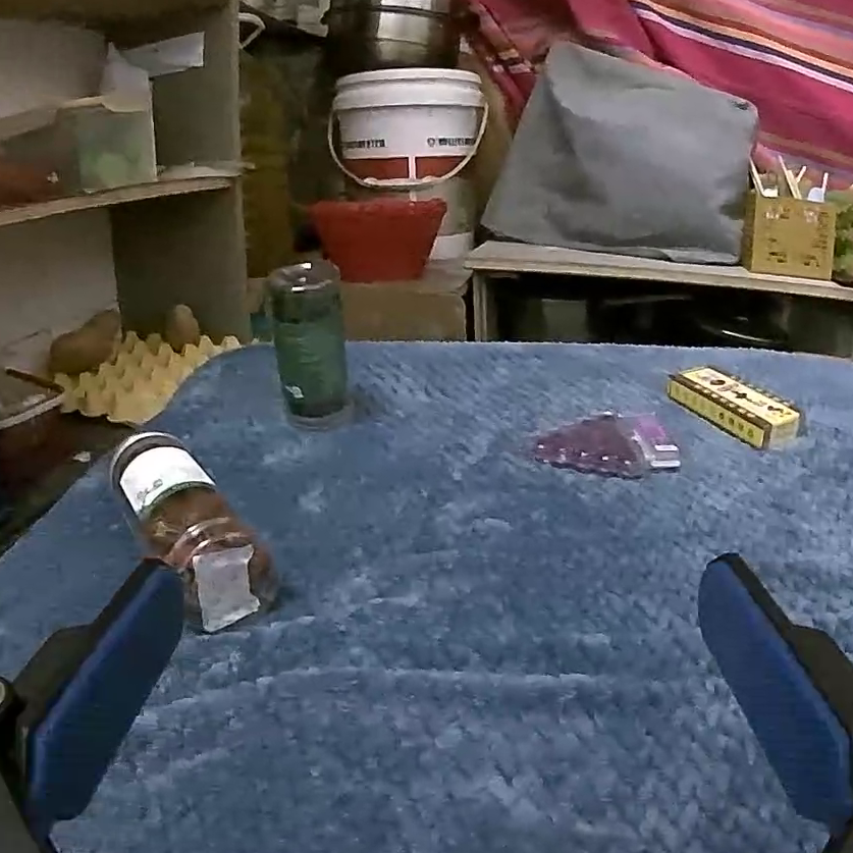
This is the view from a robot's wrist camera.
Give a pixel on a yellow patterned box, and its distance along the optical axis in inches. (734, 408), 19 in
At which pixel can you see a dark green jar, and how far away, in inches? (311, 352), 18 in
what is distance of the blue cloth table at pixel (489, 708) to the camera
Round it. About 9 in.
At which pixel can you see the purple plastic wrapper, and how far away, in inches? (606, 445), 17 in
